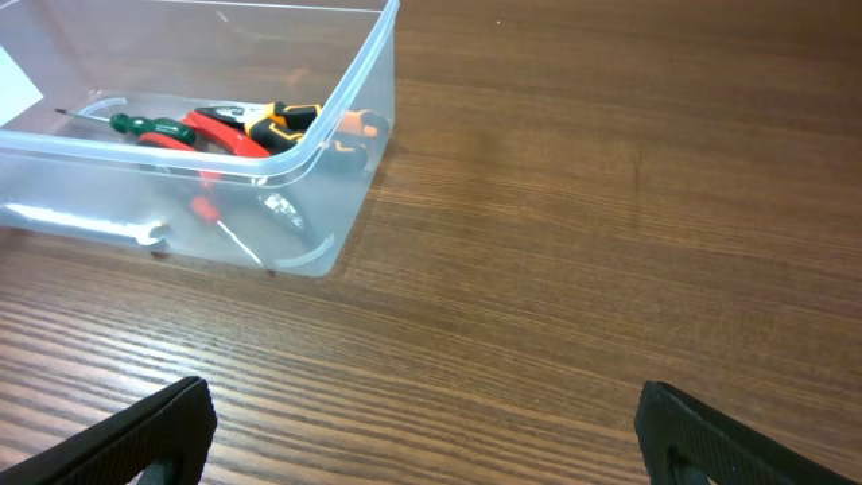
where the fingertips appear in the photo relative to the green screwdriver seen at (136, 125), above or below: below
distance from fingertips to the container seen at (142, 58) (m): 0.409
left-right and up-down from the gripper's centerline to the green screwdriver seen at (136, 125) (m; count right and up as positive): (-0.230, 0.012)
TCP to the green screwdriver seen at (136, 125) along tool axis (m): 0.274
